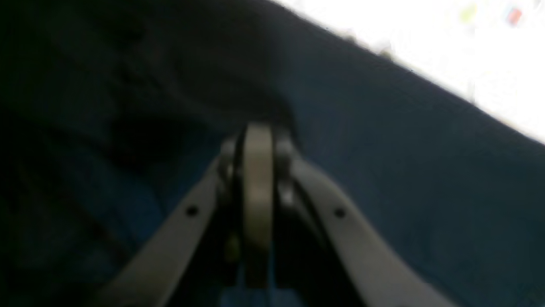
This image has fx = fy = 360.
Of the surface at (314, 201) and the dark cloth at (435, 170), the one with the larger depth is the dark cloth at (435, 170).
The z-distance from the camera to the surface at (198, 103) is one hundred sixty-two millimetres.
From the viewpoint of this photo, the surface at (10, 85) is one hundred forty-eight millimetres away.
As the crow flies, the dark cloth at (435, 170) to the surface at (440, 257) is forty-eight millimetres.
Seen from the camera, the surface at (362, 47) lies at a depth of one hundred eighty-five millimetres.
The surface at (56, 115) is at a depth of one hundred fifty millimetres.
